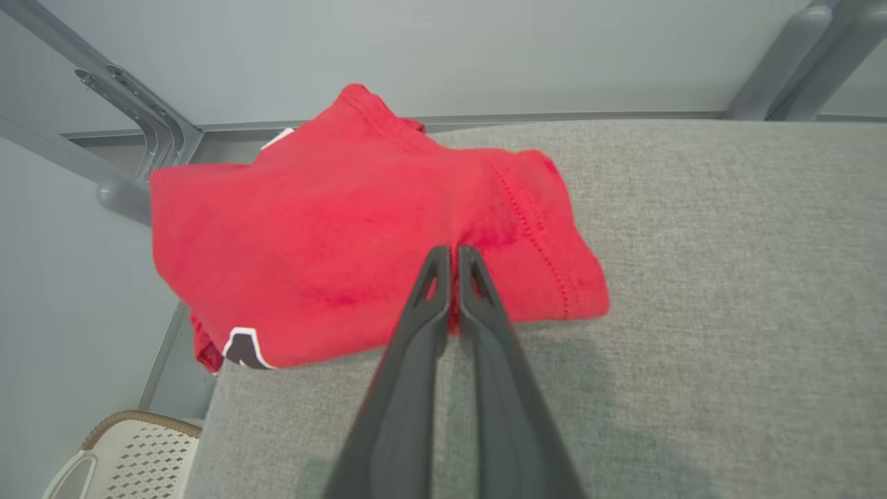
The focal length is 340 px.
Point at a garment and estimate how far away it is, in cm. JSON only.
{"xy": [312, 229], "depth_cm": 15.5}
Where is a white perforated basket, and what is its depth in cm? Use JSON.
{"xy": [118, 450], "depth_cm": 42.0}
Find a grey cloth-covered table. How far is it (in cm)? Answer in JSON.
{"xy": [693, 277], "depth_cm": 13.0}
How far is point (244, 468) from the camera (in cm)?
14.3
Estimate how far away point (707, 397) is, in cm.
11.1
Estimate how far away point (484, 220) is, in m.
0.138
